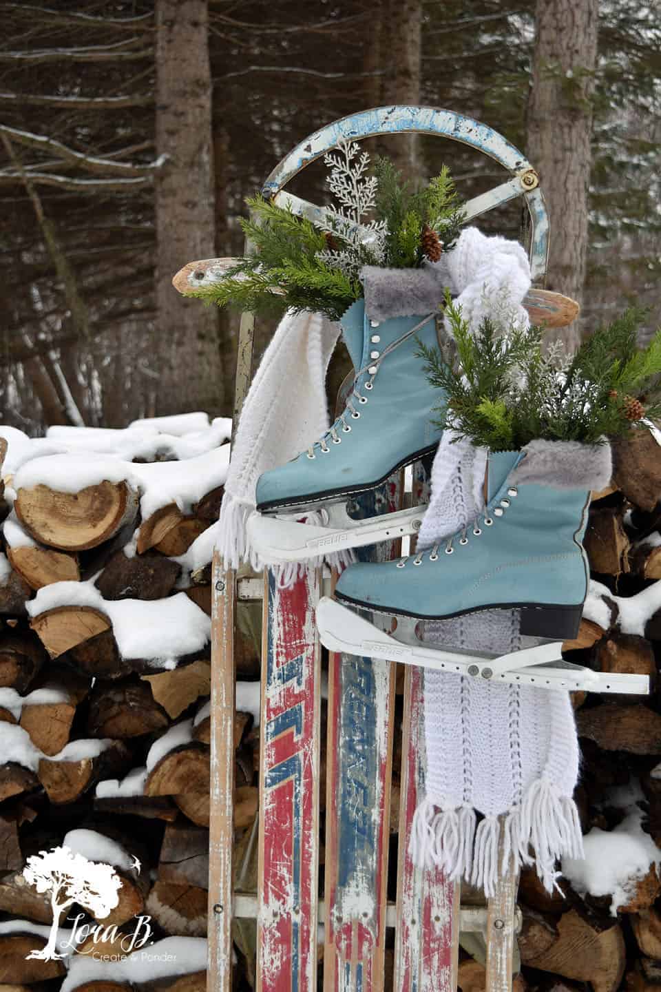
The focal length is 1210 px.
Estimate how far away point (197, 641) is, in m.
1.288
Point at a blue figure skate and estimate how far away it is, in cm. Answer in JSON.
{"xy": [493, 574], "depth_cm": 97.8}
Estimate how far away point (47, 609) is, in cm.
127.7
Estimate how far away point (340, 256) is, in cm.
104.5
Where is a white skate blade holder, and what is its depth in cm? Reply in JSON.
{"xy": [465, 662], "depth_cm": 101.7}
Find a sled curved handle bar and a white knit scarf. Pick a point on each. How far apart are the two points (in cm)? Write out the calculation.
Sled curved handle bar: pixel (432, 127), depth ≈ 108.7 cm
White knit scarf: pixel (462, 714), depth ≈ 105.5 cm
Offset across the image ≈ 52.2 cm
Depth offset = 108.7 - 105.5 = 3.2 cm
Straight-line distance = sqrt(offset across the image^2 + depth offset^2) = sqrt(52.2^2 + 3.2^2) = 52.3 cm
